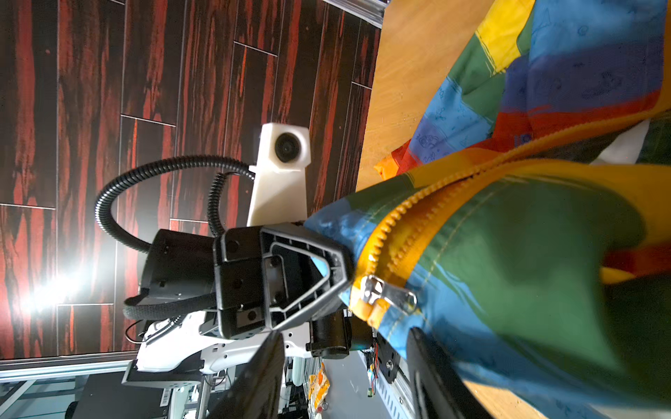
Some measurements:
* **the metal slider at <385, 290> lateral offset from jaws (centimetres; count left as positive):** -2.1
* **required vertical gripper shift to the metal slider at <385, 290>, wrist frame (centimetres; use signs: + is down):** -1.1
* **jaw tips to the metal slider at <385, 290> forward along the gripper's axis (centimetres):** 1.4
